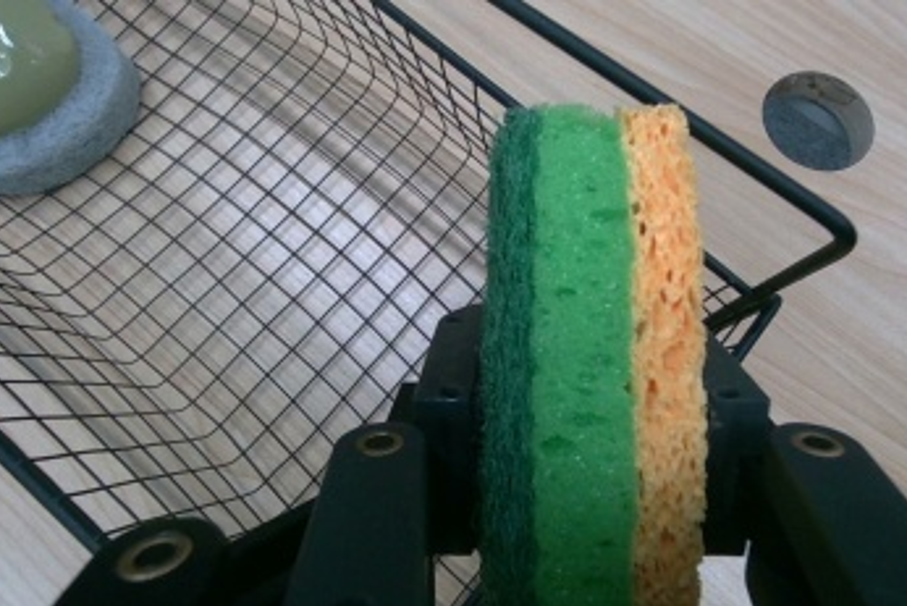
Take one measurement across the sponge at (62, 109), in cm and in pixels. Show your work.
Physical span: about 7.1 cm
Edge pixels: (10, 193), (109, 35)
Apparent span = sqrt((109 - 10)^2 + (193 - 35)^2) = 186 px
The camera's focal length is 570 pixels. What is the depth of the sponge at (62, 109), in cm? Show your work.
Depth = focal length * physical span / apparent span = 570 * 7.1 / 186 = 21.8 cm
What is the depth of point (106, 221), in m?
0.22
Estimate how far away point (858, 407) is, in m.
0.21
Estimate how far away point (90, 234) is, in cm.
21.8
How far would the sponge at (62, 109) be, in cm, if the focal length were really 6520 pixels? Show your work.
Depth = focal length * physical span / apparent span = 6520 * 7.1 / 186 = 248.9 cm
